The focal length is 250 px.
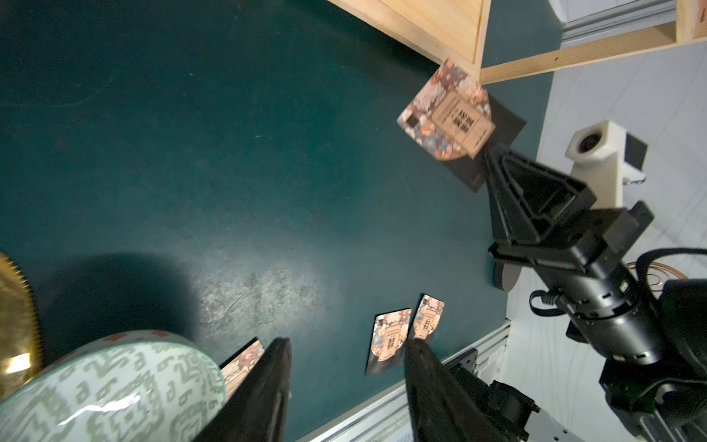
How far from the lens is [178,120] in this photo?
0.602 feet

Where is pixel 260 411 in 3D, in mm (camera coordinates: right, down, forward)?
(-26, 54, 72)

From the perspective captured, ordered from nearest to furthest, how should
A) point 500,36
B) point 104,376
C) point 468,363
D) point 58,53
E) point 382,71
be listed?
1. point 58,53
2. point 104,376
3. point 382,71
4. point 500,36
5. point 468,363

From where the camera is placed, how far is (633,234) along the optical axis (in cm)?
16.9

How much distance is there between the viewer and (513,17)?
17.66 inches

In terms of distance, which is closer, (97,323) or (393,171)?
(97,323)

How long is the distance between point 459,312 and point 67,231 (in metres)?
0.568

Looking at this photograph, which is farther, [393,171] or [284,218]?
[393,171]

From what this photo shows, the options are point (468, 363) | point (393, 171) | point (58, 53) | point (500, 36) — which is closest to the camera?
point (58, 53)

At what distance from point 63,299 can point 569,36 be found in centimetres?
97.1

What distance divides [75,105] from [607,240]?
1.153 feet

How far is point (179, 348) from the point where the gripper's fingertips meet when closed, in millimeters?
130

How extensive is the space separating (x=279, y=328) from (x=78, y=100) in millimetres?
231

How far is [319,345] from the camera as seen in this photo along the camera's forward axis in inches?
11.84

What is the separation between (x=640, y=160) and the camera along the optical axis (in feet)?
0.678

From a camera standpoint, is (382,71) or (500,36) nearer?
(382,71)

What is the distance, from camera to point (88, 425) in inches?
6.72

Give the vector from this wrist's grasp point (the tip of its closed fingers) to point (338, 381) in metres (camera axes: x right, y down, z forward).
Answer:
(-0.014, 0.160, 0.237)

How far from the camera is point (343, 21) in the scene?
0.249 meters

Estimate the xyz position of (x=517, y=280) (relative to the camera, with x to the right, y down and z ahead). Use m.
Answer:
(0.426, 0.159, 0.626)

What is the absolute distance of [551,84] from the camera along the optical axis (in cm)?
63.2

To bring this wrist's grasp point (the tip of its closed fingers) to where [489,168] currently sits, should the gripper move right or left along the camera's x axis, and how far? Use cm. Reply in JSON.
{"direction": "right", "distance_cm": 11.4}

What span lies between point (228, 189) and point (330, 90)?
136mm

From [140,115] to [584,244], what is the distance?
31.8 cm

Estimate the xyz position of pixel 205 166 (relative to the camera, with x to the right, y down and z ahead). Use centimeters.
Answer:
(-11.5, -3.5, 19.9)

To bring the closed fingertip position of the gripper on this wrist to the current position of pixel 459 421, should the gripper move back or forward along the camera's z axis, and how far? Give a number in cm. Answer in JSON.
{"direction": "back", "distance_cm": 3.4}

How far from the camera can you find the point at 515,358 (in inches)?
27.68
